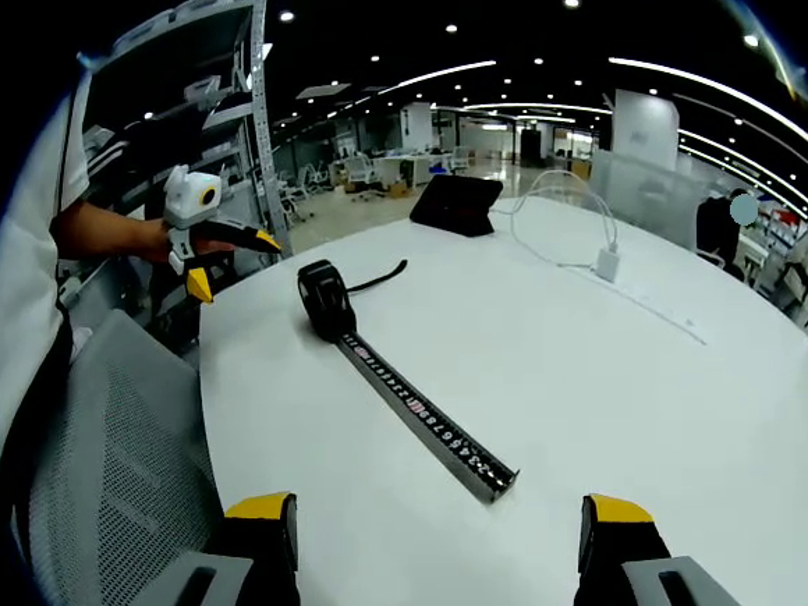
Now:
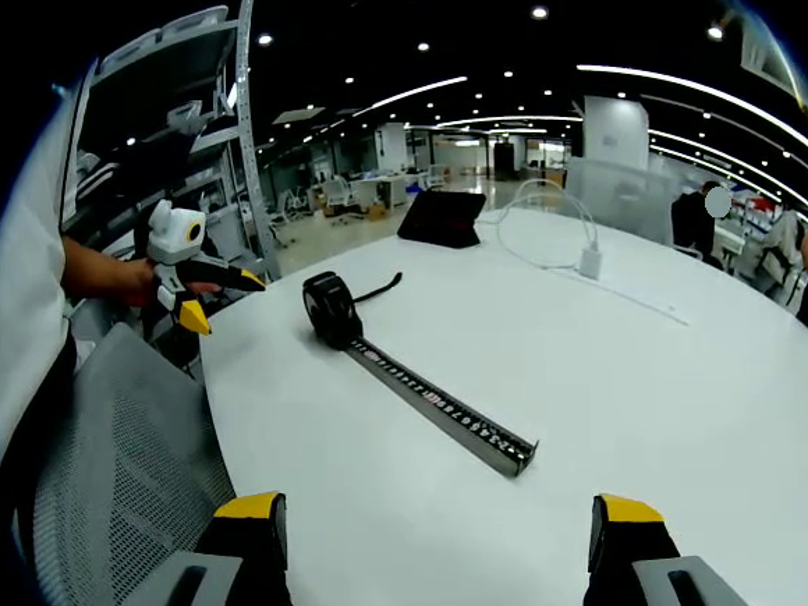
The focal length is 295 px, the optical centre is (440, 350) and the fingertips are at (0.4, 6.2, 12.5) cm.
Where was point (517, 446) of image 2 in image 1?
[497, 470]
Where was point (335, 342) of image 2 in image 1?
[326, 334]
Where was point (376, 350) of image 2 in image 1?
[367, 346]
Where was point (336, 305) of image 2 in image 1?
[328, 298]
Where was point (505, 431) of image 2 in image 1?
[486, 452]
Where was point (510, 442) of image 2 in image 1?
[490, 465]
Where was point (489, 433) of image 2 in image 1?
[470, 453]
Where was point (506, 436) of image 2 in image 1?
[487, 458]
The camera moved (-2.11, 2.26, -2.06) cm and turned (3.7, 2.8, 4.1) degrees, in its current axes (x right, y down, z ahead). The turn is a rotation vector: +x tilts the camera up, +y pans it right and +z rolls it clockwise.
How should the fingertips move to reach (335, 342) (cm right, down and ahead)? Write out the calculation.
Match in image 1: (326, 334)
Lens distortion: small
Without the rotation = (326, 334) rotated by (-3.7, -2.8, -4.1) degrees = (309, 362)
Parallax in x = 309 - 335 = -26 px
Pixels from centre = 309 - 440 = -131 px
Depth = (focal length * move right - pixels from centre * move ahead) / parallax = (295 * (-2.11) - (-131) * (-2.06)) / (-26) = (-622.45 - 269.86) / (-26) = -892.31 / (-26) = 34.3 cm
Right of the camera ≈ -12.8 cm
Down from the camera ≈ -1.0 cm
From the fingertips = (right, down, depth) - fingertips = (-12.8, -1.0, 34.3) - (0.4, 6.2, 12.5) = (-13.2, -7.2, 21.8) cm
Would closing now pinch that exact spot? no
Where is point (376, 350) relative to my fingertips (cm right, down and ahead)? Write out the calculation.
Match in image 1: (367, 346)
Lens distortion: small
Without the rotation = (367, 346) rotated by (-3.7, -2.8, -4.1) degrees = (352, 371)
Parallax in x = 352 - 376 = -24 px
Pixels from centre = 352 - 440 = -88 px
Depth = (focal length * move right - pixels from centre * move ahead) / parallax = (295 * (-2.11) - (-88) * (-2.06)) / (-24) = (-622.45 - 181.28) / (-24) = -803.73 / (-24) = 33.5 cm
Right of the camera = (x - centre x) * depth / focal length = (376 - 440) * 33.5 / 295 = -7.3 cm
Down from the camera = (y - centre y) * depth / focal length = (350 - 350) * 33.5 / 295 = 0.0 cm
From the fingertips = (right, down, depth) - fingertips = (-7.3, 0.0, 33.5) - (0.4, 6.2, 12.5) = (-7.7, -6.2, 21.0) cm
Would closing now pinch that exact spot? no
